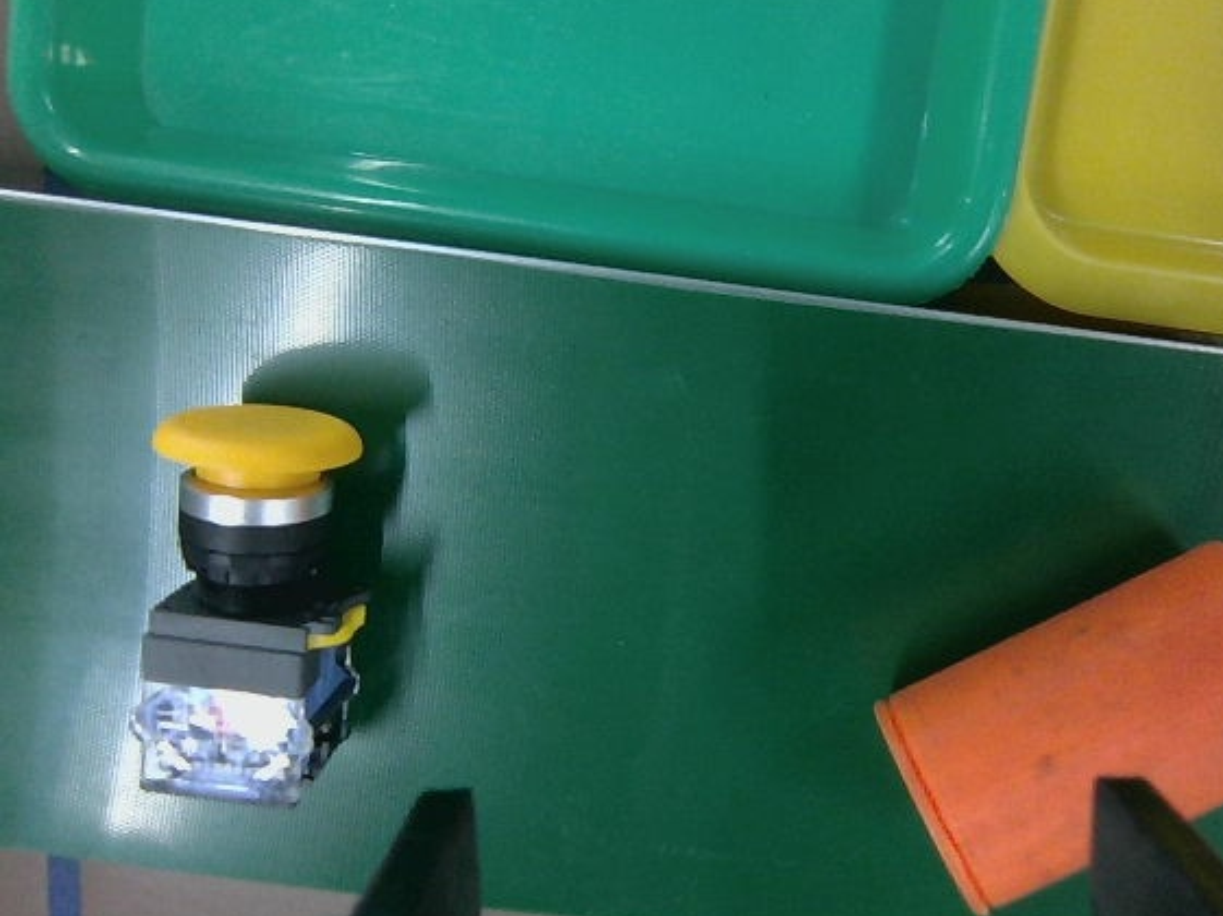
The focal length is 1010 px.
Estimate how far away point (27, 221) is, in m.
0.213
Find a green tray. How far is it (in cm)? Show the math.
Location: (781, 103)
Edge pixels: (18, 109), (1023, 109)
Size in the image = 1023 - 18 = 1005 px
Actual size: about 24.6 cm
Depth = focal length * actual size / size in the image = 1010 * 24.6 / 1005 = 24.7 cm
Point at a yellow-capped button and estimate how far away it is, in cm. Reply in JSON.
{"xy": [240, 446], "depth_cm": 19.7}
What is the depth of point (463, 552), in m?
0.223
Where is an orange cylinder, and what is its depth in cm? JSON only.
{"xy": [1189, 679], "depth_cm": 19.3}
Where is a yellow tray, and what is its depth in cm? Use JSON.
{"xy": [1208, 169], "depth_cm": 27.3}
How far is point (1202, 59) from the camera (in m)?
0.268
